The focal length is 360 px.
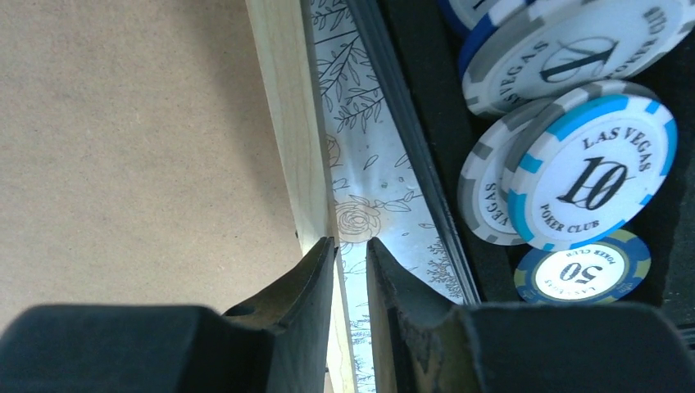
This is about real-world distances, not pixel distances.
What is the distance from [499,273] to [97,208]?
17.2 centimetres

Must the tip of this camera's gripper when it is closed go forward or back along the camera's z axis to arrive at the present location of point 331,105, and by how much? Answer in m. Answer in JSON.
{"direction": "back", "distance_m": 0.019}

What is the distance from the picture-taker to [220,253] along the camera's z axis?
0.176 meters

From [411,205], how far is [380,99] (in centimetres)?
5.1

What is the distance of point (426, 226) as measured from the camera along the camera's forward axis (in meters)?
0.165

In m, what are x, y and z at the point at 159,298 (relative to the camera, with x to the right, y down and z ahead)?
(-0.110, 0.056, 0.203)

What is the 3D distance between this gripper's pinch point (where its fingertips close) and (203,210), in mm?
68

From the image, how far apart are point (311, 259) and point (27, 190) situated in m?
0.141

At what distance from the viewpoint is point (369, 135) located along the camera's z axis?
0.137m

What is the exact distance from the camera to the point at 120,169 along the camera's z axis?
146 mm

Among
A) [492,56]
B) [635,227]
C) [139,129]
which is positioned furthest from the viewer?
[139,129]

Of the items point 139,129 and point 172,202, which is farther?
point 172,202

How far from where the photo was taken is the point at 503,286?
0.112 meters

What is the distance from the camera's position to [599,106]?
71 millimetres

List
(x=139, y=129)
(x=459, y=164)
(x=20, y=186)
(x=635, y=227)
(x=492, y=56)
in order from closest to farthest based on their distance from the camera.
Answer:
(x=492, y=56) → (x=459, y=164) → (x=635, y=227) → (x=139, y=129) → (x=20, y=186)

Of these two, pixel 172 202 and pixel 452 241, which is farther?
pixel 172 202

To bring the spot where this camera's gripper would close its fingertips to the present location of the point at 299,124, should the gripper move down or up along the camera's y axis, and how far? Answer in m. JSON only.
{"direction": "up", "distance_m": 0.045}

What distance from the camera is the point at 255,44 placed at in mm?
110

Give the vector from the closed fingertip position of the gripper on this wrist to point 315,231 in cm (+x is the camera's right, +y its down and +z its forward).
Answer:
(-1.5, -0.5, 0.4)

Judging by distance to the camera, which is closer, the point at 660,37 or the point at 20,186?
the point at 660,37

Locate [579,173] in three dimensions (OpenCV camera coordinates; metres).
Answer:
(0.051, -0.006, 0.079)

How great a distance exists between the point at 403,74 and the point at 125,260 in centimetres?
17.9

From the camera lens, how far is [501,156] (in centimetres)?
8.0

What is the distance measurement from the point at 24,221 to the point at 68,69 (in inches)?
3.78

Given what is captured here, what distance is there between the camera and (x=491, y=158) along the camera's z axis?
0.080 m

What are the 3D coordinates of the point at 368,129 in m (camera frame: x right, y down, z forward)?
(0.007, -0.027, 0.136)

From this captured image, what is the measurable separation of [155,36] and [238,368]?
11.3 centimetres
